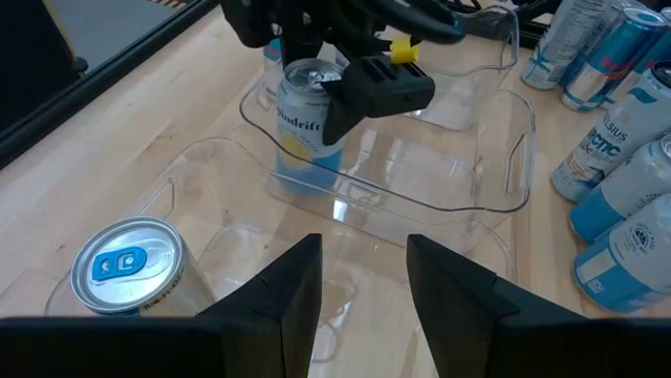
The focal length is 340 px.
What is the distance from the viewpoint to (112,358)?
1.37 inches

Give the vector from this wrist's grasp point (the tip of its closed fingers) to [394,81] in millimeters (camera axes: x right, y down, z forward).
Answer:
(23, -83, 87)

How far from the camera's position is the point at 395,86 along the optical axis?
0.20 m

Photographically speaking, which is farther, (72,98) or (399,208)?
(72,98)

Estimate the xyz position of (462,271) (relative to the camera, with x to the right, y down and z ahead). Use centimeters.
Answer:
(2.9, 1.8, 7.8)

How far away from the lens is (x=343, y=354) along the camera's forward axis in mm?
280

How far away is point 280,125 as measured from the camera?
12.23 inches

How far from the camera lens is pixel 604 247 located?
304 millimetres

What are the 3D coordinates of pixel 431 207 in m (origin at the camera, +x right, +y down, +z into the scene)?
(0.103, 0.016, 0.375)

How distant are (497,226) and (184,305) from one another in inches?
12.63

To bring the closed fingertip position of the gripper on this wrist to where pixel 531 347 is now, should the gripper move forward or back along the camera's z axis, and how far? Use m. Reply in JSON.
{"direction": "back", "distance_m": 0.057}

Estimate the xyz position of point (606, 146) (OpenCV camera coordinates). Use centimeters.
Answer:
(27.3, -4.7, 34.2)

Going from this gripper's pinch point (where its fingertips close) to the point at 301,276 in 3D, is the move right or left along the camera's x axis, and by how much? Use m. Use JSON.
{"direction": "left", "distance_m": 0.018}

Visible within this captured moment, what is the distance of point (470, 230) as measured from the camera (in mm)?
365

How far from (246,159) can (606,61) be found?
499 mm

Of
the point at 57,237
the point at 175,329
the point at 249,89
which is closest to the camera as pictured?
the point at 175,329

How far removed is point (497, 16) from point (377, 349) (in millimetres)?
594

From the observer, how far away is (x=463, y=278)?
0.07 metres

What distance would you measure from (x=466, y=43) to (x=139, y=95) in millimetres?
534

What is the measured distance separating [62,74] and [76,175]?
122.7cm

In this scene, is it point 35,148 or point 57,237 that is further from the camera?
point 35,148

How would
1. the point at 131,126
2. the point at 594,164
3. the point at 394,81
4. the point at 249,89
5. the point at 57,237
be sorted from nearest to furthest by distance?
the point at 394,81 < the point at 57,237 < the point at 594,164 < the point at 131,126 < the point at 249,89

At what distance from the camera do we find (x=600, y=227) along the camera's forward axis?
0.34 m

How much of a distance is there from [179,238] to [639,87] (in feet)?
1.31

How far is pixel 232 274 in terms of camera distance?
31.2cm

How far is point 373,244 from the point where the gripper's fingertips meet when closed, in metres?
0.24

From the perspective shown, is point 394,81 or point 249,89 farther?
point 249,89
